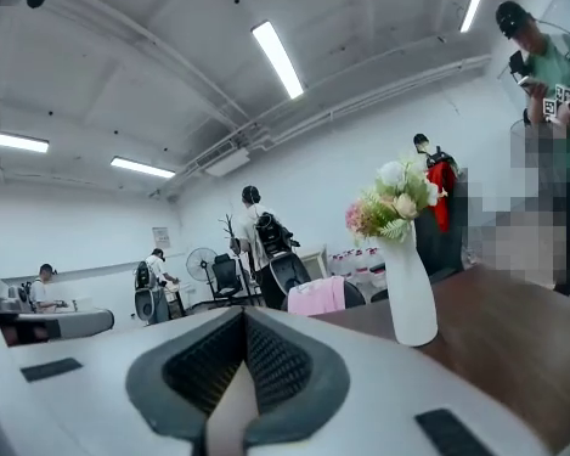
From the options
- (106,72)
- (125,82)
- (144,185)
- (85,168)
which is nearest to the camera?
(106,72)

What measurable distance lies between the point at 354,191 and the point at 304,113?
1.724 metres

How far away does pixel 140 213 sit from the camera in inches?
129.74

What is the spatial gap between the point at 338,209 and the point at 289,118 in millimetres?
1957

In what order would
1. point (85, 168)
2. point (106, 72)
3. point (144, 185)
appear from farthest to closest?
1. point (144, 185)
2. point (85, 168)
3. point (106, 72)

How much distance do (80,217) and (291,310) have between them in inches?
149.73

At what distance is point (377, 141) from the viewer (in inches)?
117.63

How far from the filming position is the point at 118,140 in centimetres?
204.8

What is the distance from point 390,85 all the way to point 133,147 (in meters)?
4.501

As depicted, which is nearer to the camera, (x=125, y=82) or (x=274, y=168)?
(x=125, y=82)

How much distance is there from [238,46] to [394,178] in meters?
2.886

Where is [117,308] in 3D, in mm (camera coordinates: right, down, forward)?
(-2914, 1531, 2320)

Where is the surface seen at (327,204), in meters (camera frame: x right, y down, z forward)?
(0.759, -0.401, 3.273)

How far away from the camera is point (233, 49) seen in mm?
1788

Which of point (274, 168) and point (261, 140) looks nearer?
point (261, 140)

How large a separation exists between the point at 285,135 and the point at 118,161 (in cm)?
271.0

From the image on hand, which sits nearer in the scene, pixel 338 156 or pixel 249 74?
pixel 249 74

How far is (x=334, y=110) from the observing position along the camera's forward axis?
264.4 centimetres

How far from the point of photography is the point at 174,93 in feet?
6.231

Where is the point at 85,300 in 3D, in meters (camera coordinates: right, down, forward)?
(-2.930, 1.204, 1.694)

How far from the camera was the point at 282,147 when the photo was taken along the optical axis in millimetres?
3544

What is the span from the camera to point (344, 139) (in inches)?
124.59

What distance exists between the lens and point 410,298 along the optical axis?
318 millimetres
